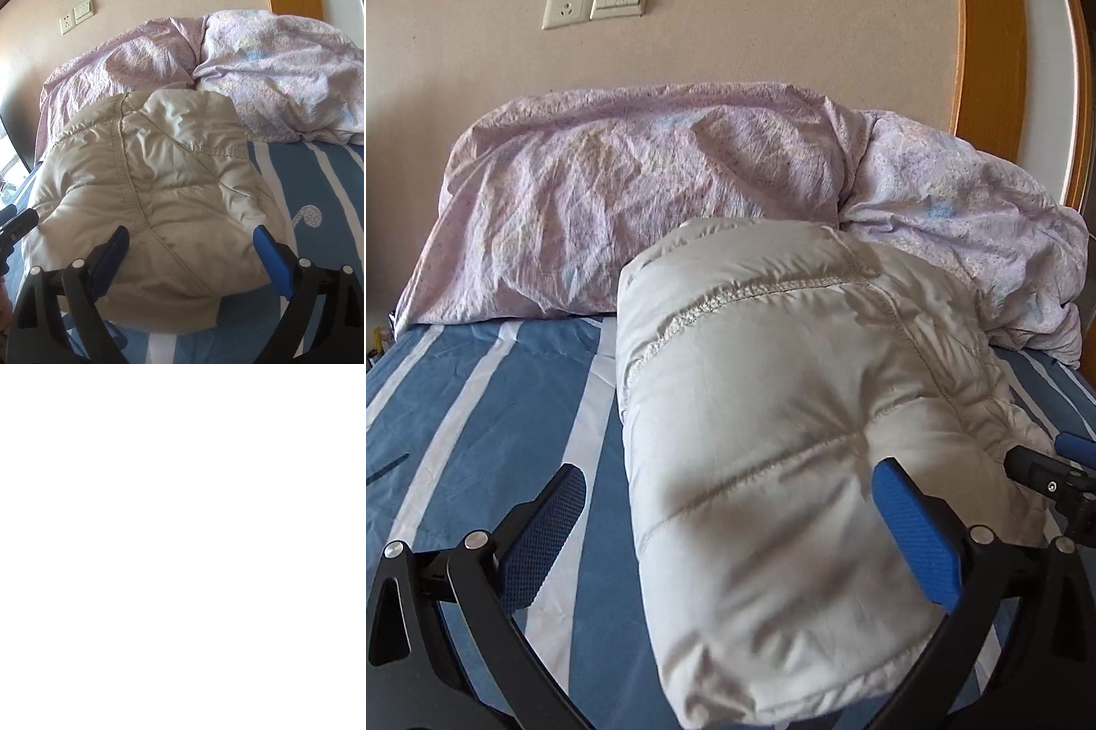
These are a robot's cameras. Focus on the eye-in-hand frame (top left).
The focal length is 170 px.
(1) Can you tell how far pixel <239, 93> is from the camera (cm)?
Solution: 33.7
(2) Which object has the greater depth, pixel <167, 83> or the bed at pixel <337, 205>?
Solution: pixel <167, 83>
(3) Which one is less deep in the scene, pixel <293, 224> or pixel <66, 257>?
Solution: pixel <66, 257>
(4) Work out whether pixel <287, 210> or pixel <119, 255> is the more distant one.
Solution: pixel <287, 210>
(5) Tell me the distance from the viewpoint to pixel <208, 43>. I need it in cm.
Solution: 32.4
(6) distance from pixel <208, 43> to the bed at pixel <337, 205> (cm)?
Solution: 44.7
